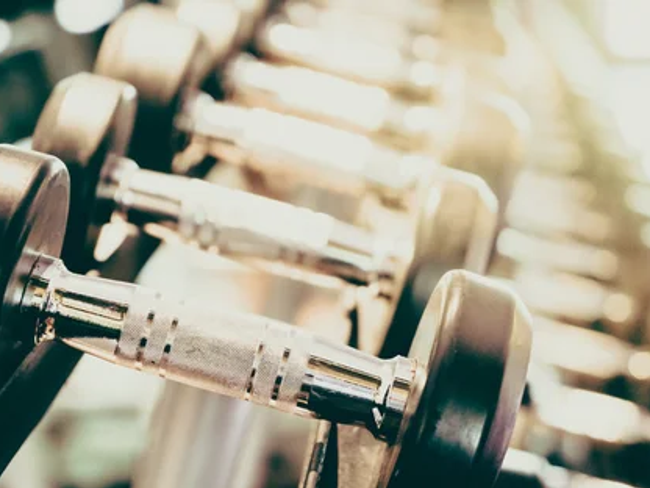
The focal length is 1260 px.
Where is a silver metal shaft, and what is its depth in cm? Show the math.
Pixel: (224, 351)
Endpoints: (27, 294), (411, 404)
Size in the image = √((411 - 27)² + (404 - 294)²) = 399 px
Physical size ≈ 14.0 cm
Distance from the camera = focal length × physical size / size in the image = 1260 × 14.0 / 399 = 44.2 cm
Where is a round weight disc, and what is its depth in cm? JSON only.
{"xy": [457, 415], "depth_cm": 39.6}
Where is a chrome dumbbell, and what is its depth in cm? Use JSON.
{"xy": [205, 349], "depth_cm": 44.1}
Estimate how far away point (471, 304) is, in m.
0.414
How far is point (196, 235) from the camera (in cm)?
55.9
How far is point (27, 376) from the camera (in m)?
0.468
